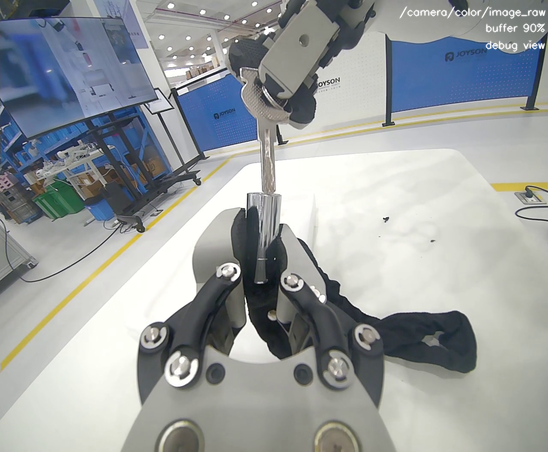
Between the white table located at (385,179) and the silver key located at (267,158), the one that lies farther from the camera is the white table.
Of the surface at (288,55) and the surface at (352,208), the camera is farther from the surface at (352,208).
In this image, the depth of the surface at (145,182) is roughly 272.8 centimeters.
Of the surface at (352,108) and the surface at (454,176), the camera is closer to the surface at (454,176).
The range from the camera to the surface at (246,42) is 10.9 centimeters.
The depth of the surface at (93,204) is 245.9 centimeters.
